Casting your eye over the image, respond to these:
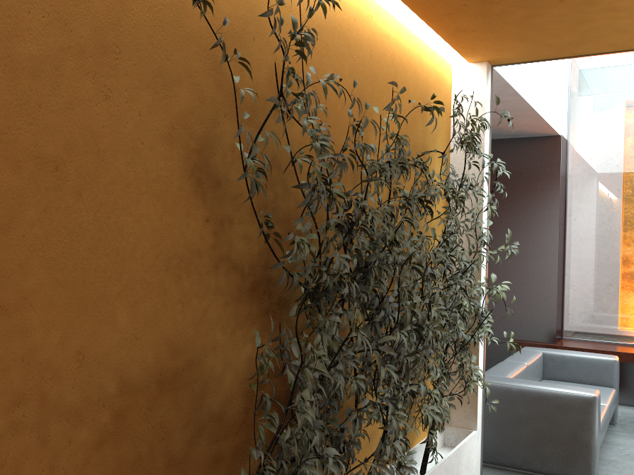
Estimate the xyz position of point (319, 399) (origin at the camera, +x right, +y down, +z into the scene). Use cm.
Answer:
(1, 67, 258)

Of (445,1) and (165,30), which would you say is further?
(445,1)

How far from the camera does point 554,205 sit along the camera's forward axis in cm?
718

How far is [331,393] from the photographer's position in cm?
216

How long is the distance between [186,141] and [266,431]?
48.0 inches

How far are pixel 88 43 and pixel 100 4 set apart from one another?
0.13 m

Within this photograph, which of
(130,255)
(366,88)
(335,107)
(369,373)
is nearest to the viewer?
(130,255)

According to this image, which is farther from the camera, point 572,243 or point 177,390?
point 572,243

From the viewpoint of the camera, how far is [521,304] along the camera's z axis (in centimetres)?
734

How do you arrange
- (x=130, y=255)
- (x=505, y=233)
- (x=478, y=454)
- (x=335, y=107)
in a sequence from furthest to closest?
(x=505, y=233) > (x=478, y=454) > (x=335, y=107) > (x=130, y=255)

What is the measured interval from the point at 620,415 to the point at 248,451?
529cm

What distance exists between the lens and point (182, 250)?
6.91 ft

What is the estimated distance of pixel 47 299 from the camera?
1.66m

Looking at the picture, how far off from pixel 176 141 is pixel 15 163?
1.93 ft

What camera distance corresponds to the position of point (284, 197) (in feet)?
8.66

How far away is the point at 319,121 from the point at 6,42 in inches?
60.4

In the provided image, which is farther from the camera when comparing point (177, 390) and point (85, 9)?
point (177, 390)

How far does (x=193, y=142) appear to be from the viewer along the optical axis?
2.15 metres

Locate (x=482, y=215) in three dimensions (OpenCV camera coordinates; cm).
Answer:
(116, -15, 439)

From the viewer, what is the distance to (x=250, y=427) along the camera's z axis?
246 cm

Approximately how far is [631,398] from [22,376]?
6.76 meters

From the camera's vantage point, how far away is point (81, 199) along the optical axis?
1751 mm

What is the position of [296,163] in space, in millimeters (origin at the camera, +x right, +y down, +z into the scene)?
(-88, -318, 2718)
